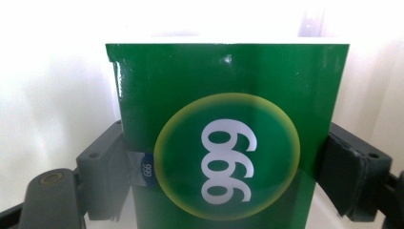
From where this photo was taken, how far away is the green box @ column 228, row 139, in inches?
It's about 2.9 in away.
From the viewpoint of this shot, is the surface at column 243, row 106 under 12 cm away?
yes
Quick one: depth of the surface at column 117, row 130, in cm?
It's 8.2 cm away.
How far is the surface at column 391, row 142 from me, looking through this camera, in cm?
Approximately 16.5 cm.
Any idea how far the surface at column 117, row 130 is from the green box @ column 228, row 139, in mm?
Estimated: 44 mm.
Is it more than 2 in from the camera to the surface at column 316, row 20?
yes
